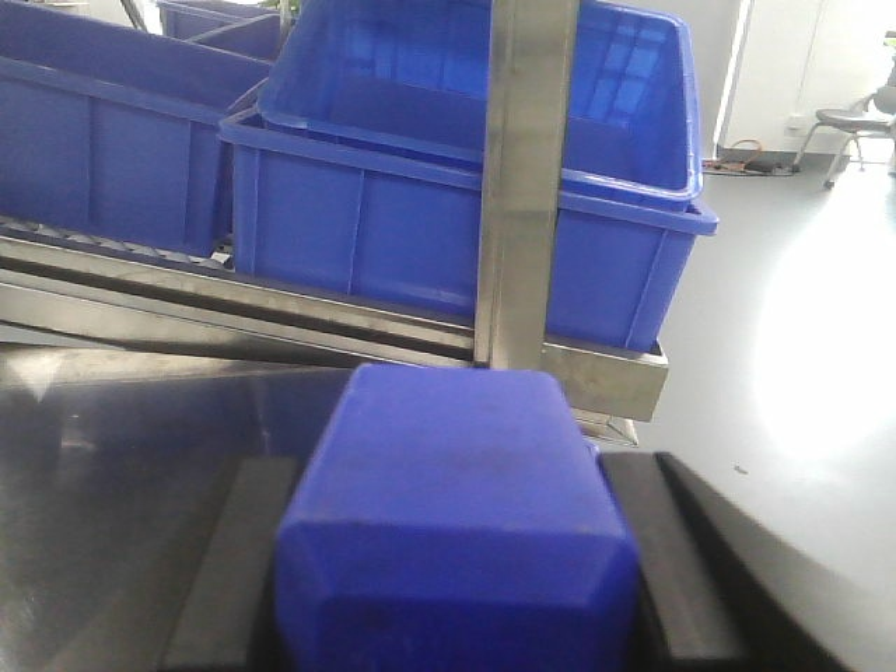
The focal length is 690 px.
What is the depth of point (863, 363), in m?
2.130
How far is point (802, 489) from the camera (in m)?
1.587
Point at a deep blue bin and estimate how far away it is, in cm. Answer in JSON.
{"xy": [455, 538], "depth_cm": 7.6}
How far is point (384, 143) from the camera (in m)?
0.620
